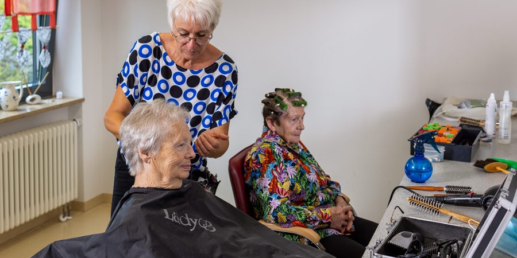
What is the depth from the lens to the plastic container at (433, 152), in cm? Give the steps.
Opposite edges: (424, 150), (445, 150)
Real span across the line of sight ≈ 10.2 cm
Apparent span = 445 - 424 = 21 px
Focal length ≈ 500 px
Depth = focal length × real span / apparent span = 500 × 10.2 / 21 = 242.9 cm
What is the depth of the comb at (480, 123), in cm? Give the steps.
Opposite edges: (458, 119), (498, 125)
Real span across the line of sight ≈ 23.5 cm
Apparent span = √((498 - 458)² + (125 - 119)²) = 40 px
Depth = focal length × real span / apparent span = 500 × 23.5 / 40 = 293.8 cm
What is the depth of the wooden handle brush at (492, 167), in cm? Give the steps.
Opposite edges: (473, 164), (508, 166)
Real span across the line of sight ≈ 15.4 cm
Apparent span = √((508 - 473)² + (166 - 164)²) = 35 px
Depth = focal length × real span / apparent span = 500 × 15.4 / 35 = 220.0 cm
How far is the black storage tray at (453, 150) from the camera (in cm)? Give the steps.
Opposite edges: (408, 139), (478, 147)
Real span across the line of sight ≈ 33.9 cm
Apparent span = √((478 - 408)² + (147 - 139)²) = 70 px
Depth = focal length × real span / apparent span = 500 × 33.9 / 70 = 242.1 cm
